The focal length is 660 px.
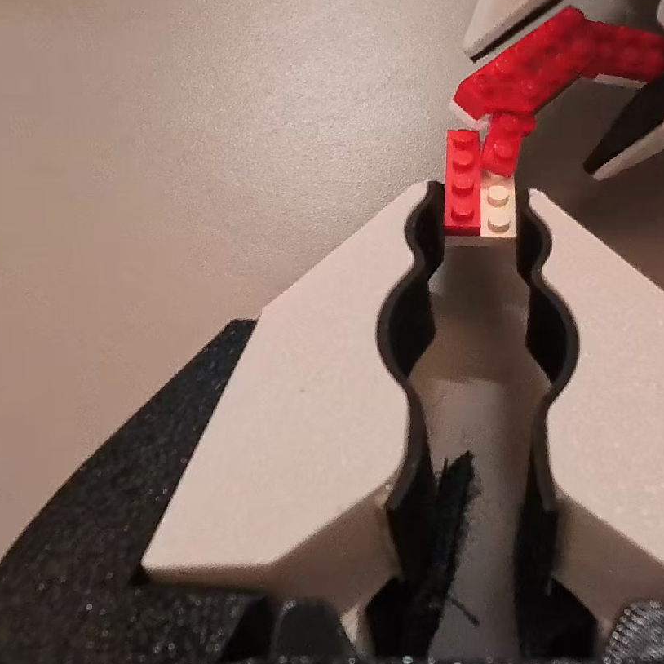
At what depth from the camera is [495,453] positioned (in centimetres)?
15.0

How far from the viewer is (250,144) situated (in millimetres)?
178

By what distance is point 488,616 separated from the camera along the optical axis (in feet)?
0.457

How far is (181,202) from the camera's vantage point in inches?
6.80

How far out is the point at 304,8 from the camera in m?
0.194

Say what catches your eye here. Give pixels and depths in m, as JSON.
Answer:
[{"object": "grey tabletop", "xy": [28, 73], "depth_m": 0.186}]

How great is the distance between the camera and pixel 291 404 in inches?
3.39

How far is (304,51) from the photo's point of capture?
0.188 metres

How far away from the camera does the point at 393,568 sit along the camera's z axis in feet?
0.267
